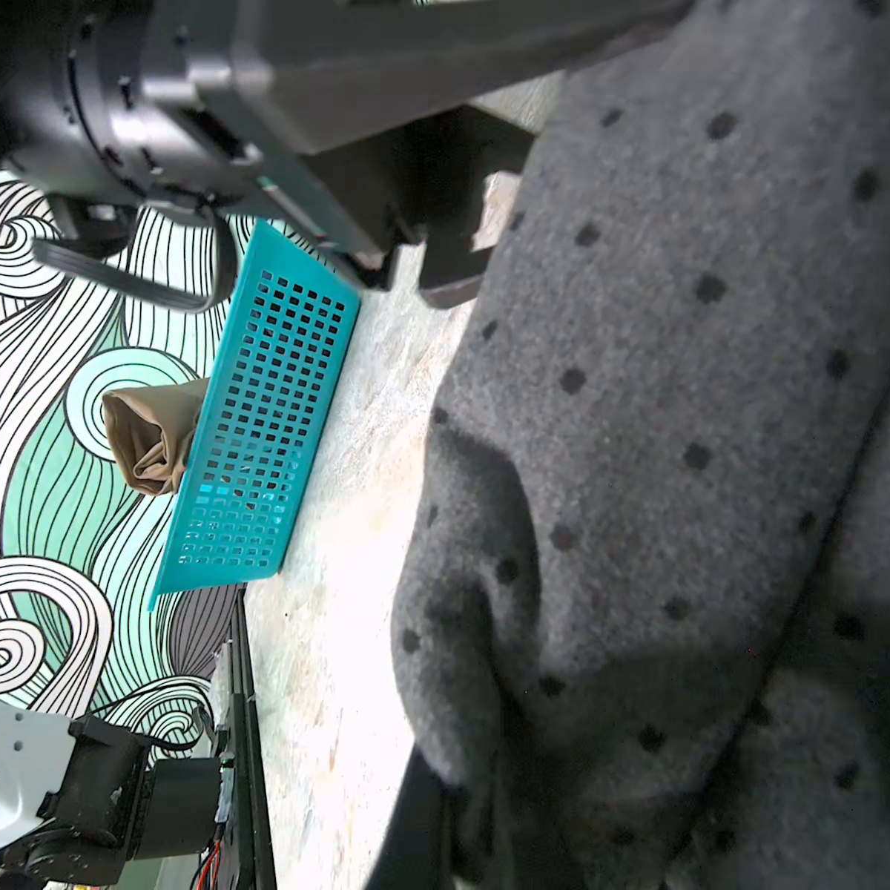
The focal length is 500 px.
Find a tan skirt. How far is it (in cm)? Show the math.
Pixel: (148, 439)
Opposite edges: (154, 386), (168, 493)
Apparent size = sqrt((168 - 154)^2 + (493 - 386)^2) = 108 px
Physical size: about 8.3 cm
Distance from the camera = focal length * physical size / apparent size = 500 * 8.3 / 108 = 38.4 cm
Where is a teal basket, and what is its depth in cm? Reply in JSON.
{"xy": [265, 417], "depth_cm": 42.8}
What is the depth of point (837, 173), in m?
0.066
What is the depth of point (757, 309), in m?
0.069
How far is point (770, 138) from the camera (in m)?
0.067
